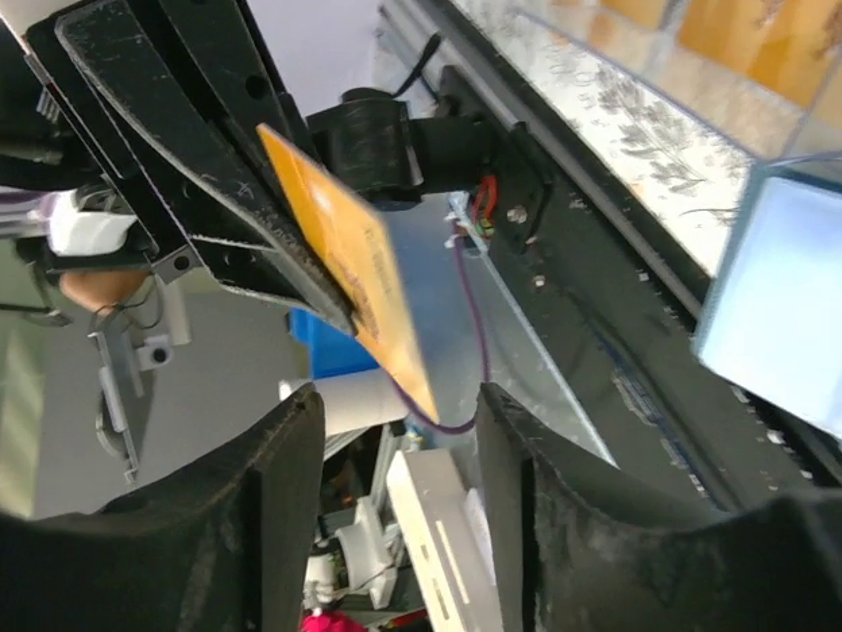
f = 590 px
Along the approach vector, what's the offset from the TCP to the orange credit card (centimetres)? A rough figure will do. Write numbers in words. Answer: Two centimetres.
